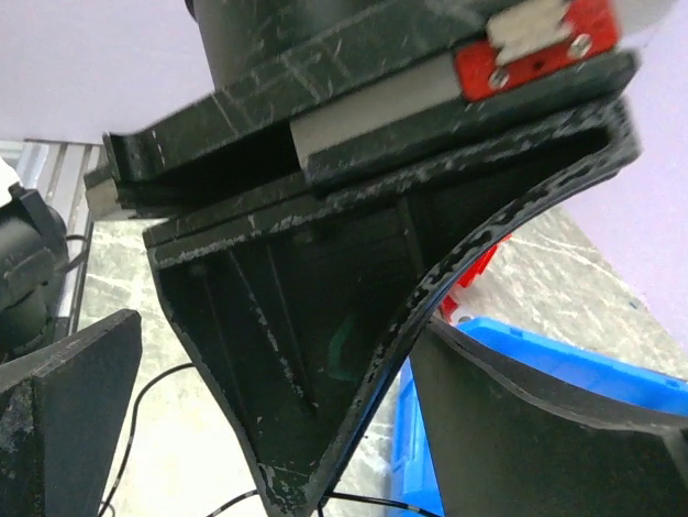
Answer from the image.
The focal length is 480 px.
[request] How far apart are the fingertips and the blue bin seen at 635,385?
Options: 1.880 m | 0.858 m | 0.391 m
[reply] 0.391 m
